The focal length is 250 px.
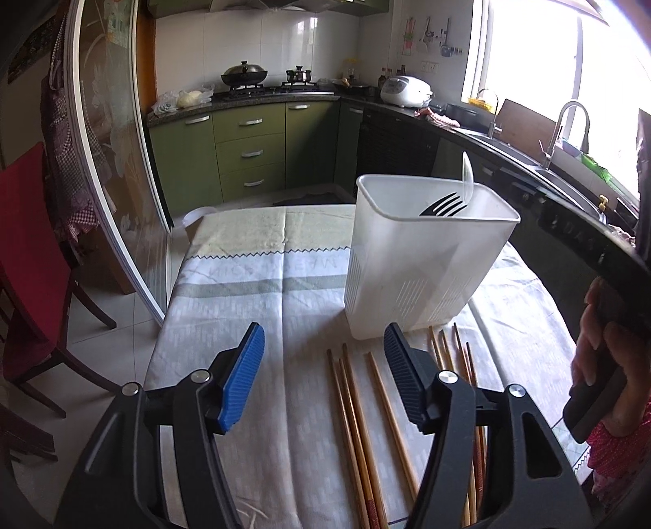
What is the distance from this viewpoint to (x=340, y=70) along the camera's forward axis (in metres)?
1.75

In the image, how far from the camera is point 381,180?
189 mm

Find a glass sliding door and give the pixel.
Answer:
(110, 163)

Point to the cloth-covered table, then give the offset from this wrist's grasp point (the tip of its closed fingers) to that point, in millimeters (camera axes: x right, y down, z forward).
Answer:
(252, 285), offset (-89, -11, 176)

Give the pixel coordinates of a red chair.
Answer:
(29, 261)

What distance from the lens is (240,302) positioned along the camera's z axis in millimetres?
287

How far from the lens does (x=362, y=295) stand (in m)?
0.21

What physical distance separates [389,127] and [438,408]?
140.2 centimetres

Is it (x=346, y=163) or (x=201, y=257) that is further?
(x=346, y=163)

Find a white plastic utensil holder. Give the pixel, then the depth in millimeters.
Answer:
[423, 261], 178 millimeters

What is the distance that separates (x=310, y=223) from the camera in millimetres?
409

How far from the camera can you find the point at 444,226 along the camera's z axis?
6.08 inches

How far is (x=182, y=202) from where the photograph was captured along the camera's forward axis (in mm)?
1482

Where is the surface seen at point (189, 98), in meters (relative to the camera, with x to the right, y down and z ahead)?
(-0.869, -1.093, 1.184)

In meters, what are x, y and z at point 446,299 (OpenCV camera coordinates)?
(0.123, 0.033, 0.228)

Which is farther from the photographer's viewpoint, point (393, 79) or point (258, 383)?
point (393, 79)

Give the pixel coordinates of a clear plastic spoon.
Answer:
[468,175]

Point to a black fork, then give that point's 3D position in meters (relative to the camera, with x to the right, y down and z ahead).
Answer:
(444, 206), at (0.114, -0.057, 0.212)

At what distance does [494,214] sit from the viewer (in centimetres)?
19.8

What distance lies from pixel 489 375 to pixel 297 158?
5.685ft

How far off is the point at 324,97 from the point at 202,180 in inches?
38.66

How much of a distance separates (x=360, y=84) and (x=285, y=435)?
2073mm

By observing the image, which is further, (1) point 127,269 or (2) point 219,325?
(1) point 127,269
